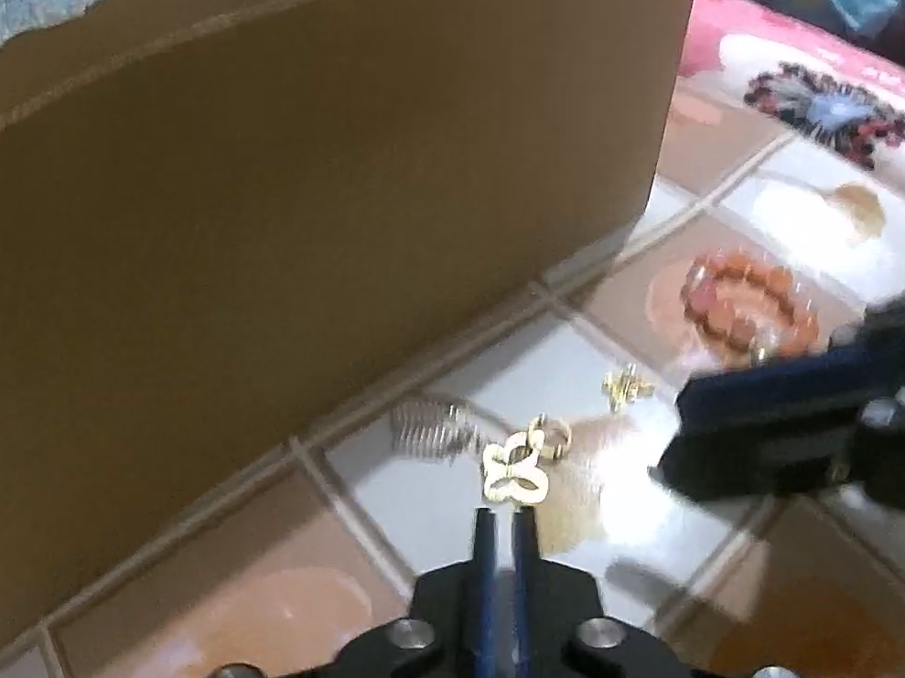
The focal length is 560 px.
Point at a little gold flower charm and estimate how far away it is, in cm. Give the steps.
Position in the image: (512, 476)
Endpoints: (482, 468), (539, 466)
Size in pixels = √((539 - 482)² + (468 - 466)²) = 57 px
Physical size ≈ 1.5 cm
Distance from the camera = focal length · physical size / size in pixels = 560 · 1.5 / 57 = 14.7 cm
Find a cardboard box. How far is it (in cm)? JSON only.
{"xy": [198, 208], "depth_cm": 8.7}
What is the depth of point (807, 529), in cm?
13.8
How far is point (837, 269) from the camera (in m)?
0.204
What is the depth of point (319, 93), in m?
0.090
